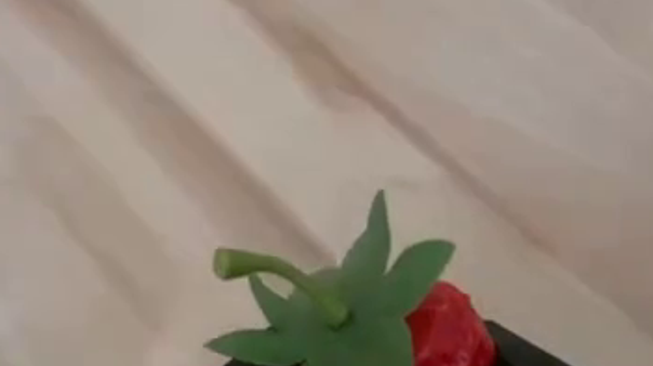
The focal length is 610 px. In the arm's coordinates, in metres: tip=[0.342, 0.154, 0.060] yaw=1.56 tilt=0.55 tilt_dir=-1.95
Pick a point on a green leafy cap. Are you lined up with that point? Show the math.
Green leafy cap: at (335, 335)
Going straight down, the gripper lands at: (486, 275)
Gap right in the image ≈ 0.002 m
Gap up in the image ≈ 0.010 m, after correcting for the viewing angle (in raw pixels, the point is below the landing spot)
Image right, in the arm's axes = (cos(yaw), sin(yaw)) = (cos(1.56), sin(1.56)) = (0.011, 1.000)
Image up, in the arm's axes = (-sin(yaw), cos(yaw)) = (-1.000, 0.011)
Move = gap right * image right + gap up * image up = 0.002 * (0.011, 1.000) + 0.010 * (-1.000, 0.011) = (-0.010, 0.002) m
Goal = tip + move = (0.342, 0.154) + (-0.010, 0.002) = (0.332, 0.156) m
Length of the move = sqrt((-0.010)^2 + 0.002^2) = 0.010 m
Lined up (within 0.02 m)? 0.010 < 0.02, so yes
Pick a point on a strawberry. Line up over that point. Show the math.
Strawberry: at (378, 337)
Going straight down, the gripper lands at: (486, 275)
Gap right in the image ≈ 0.009 m, after correcting for the viewing angle (in raw pixels, the point is left of the landing spot)
Gap up in the image ≈ 0.010 m, after correcting for the viewing angle (in raw pixels, the point is below the landing spot)
Image right, in the arm's axes = (cos(yaw), sin(yaw)) = (cos(1.56), sin(1.56)) = (0.011, 1.000)
Image up, in the arm's axes = (-sin(yaw), cos(yaw)) = (-1.000, 0.011)
Move = gap right * image right + gap up * image up = 0.009 * (0.011, 1.000) + 0.010 * (-1.000, 0.011) = (-0.010, 0.009) m
Goal = tip + move = (0.342, 0.154) + (-0.010, 0.009) = (0.332, 0.163) m
Length of the move = sqrt((-0.010)^2 + 0.009^2) = 0.013 m
Lined up before moving (within 0.02 m)? 0.013 < 0.02, so yes
